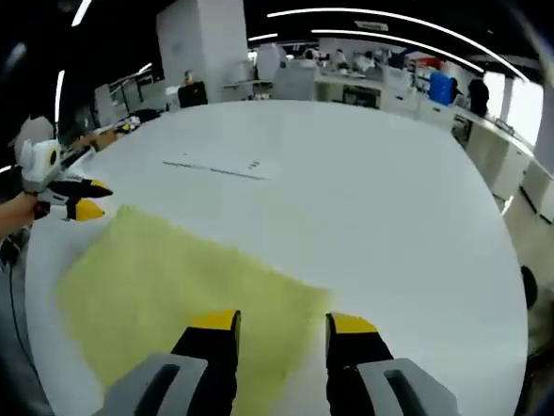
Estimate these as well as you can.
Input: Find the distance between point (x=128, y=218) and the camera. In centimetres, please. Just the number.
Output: 27.0
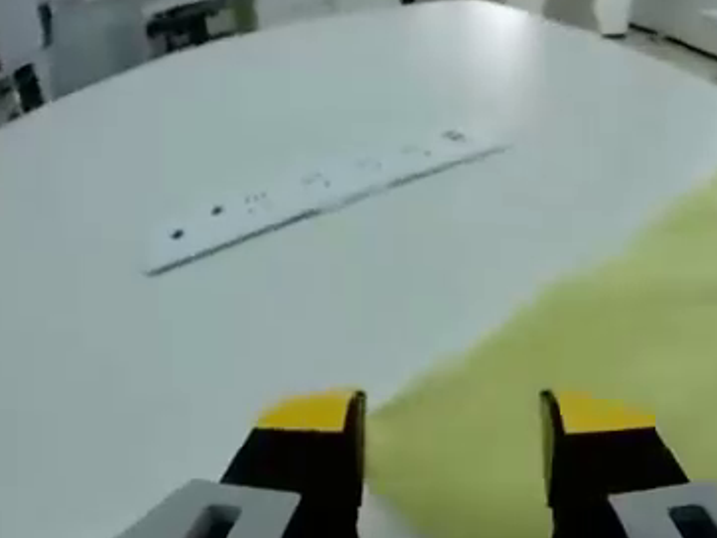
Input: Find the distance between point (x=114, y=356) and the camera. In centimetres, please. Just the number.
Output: 20.8
